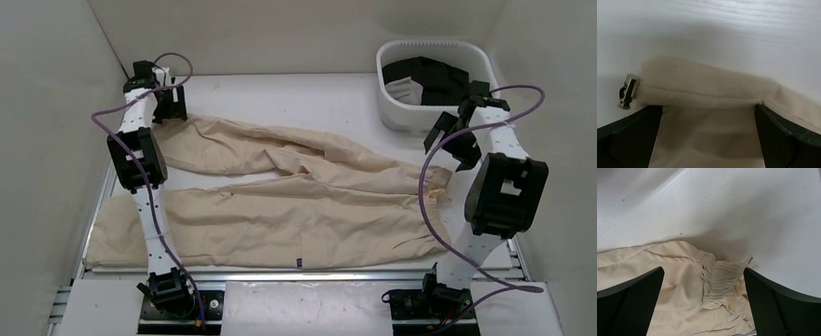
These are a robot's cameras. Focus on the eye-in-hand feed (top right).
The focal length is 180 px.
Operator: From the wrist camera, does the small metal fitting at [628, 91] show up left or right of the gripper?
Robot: left
